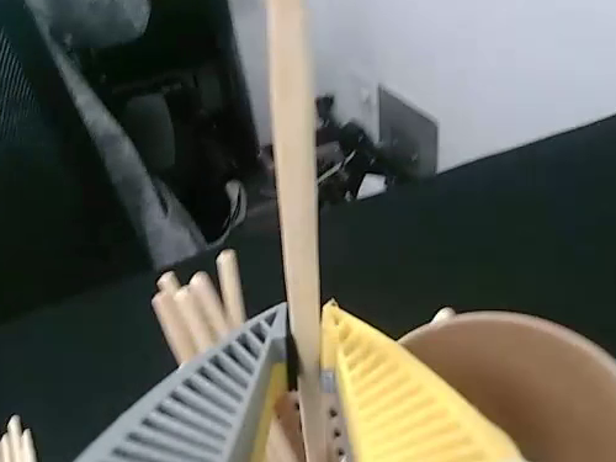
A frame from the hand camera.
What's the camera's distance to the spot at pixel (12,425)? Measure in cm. The spot at pixel (12,425) sits about 38.3 cm away.
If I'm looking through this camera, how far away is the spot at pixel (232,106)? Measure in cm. Around 164.8 cm.
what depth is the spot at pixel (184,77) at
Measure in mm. Roughly 1552 mm from the viewpoint.
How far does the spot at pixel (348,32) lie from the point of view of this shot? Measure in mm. Its depth is about 1427 mm.
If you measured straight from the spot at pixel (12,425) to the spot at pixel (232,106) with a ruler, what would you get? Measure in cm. Close to 136.0 cm.
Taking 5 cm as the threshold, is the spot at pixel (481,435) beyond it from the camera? Yes
